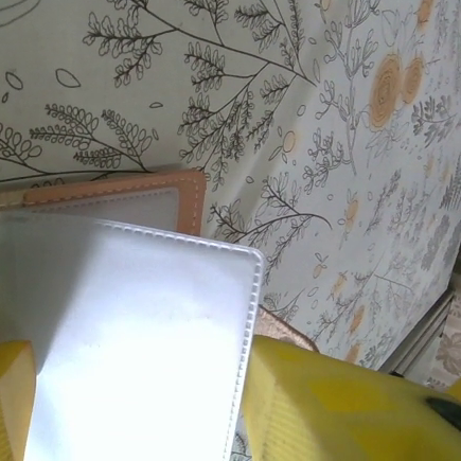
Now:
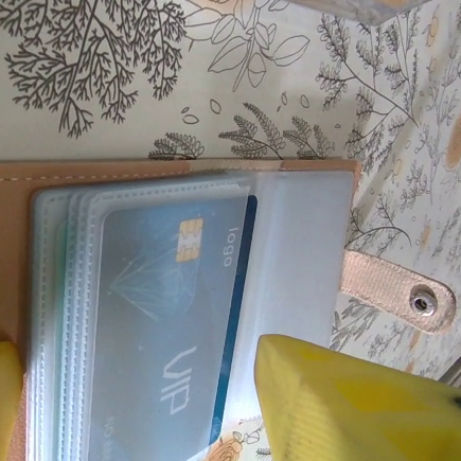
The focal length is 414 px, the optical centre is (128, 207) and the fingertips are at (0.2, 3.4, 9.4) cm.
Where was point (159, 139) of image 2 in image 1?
out of view
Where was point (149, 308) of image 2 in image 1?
out of view
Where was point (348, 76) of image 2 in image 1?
[158, 30]
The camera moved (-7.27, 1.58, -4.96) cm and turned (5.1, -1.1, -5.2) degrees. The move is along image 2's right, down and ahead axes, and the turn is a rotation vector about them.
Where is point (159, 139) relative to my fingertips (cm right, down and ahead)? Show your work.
Match in image 1: out of view, so can't triangulate
Estimated depth ≈ 10.9 cm
Right of the camera = (x - centre x) · depth / focal length = (159 - 128) · 10.9 / 414 = 0.8 cm
Down from the camera = (y - centre y) · depth / focal length = (139 - 207) · 10.9 / 414 = -1.8 cm
From the fingertips = (right, down, depth) - fingertips = (0.8, -1.8, 10.9) - (0.2, 3.4, 9.4) = (0.6, -5.2, 1.5) cm
Between the fingers? no
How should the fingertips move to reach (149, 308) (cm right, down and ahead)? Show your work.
Match in image 1: out of view, so can't triangulate
Estimated depth ≈ 10.3 cm
Right of the camera = (x - centre x) · depth / focal length = (149 - 128) · 10.3 / 414 = 0.5 cm
Down from the camera = (y - centre y) · depth / focal length = (308 - 207) · 10.3 / 414 = 2.5 cm
From the fingertips = (right, down, depth) - fingertips = (0.5, 2.5, 10.3) - (0.2, 3.4, 9.4) = (0.3, -0.9, 0.9) cm
Between the fingers? maybe
